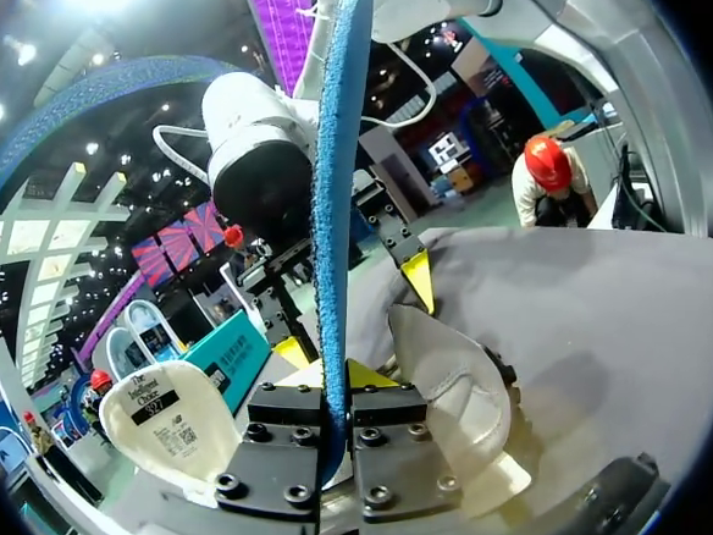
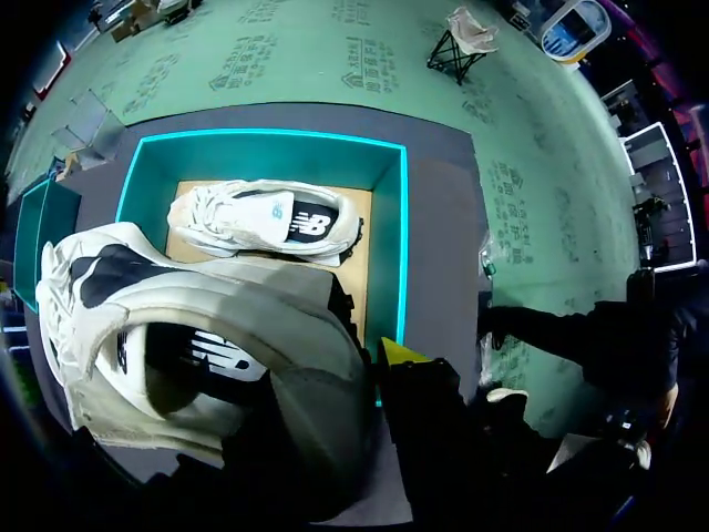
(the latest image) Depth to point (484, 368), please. about 4.0 feet
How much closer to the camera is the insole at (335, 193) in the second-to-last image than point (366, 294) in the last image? 1.0 feet
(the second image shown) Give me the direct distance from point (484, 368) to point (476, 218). about 4.1 feet
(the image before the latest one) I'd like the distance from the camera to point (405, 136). about 18.5 feet
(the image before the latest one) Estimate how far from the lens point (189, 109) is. about 11.6 feet
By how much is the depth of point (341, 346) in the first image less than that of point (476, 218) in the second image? 1.2 feet
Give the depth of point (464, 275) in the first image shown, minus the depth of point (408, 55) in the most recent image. -3.7 feet
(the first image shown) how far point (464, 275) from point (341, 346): about 1.1 feet
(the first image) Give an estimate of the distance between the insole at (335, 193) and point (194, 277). about 25.0 feet
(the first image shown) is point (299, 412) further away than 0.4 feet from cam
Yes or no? no
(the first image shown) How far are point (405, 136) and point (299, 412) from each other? about 21.5 feet
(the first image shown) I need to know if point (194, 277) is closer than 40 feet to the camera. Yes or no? yes
